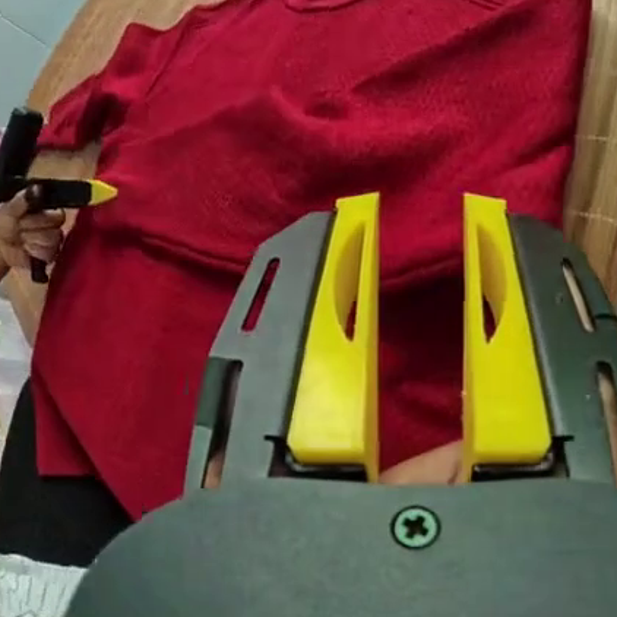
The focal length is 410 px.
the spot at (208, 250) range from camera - 375 mm
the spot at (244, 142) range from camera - 372 mm
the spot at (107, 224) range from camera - 497 mm
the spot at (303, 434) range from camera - 71 mm
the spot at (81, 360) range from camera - 489 mm
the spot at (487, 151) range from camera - 239 mm
